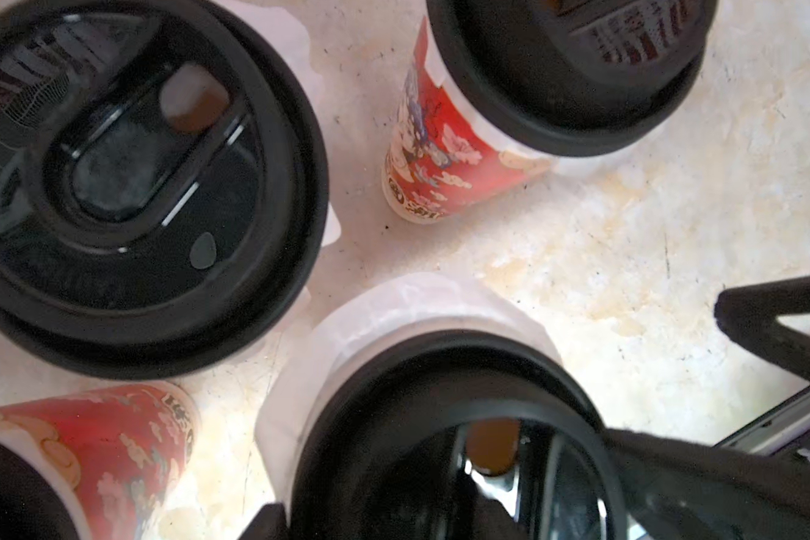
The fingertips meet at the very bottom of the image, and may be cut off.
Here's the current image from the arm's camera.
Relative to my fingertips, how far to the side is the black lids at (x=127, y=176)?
Looks like 5.4 centimetres left.
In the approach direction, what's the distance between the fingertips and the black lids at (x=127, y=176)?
About 2.8 centimetres, forward only.
